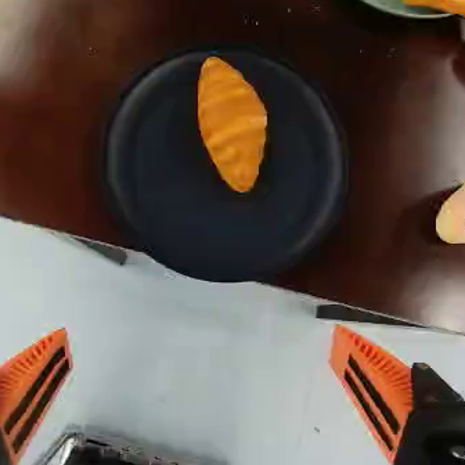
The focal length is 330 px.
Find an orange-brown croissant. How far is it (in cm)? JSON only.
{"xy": [231, 126], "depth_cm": 30.4}
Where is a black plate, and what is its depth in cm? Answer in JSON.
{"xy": [152, 209], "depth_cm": 33.6}
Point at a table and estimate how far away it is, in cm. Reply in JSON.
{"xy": [42, 107], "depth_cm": 34.9}
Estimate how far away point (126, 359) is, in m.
1.02
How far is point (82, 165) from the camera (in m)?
0.34
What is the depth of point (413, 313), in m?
0.35
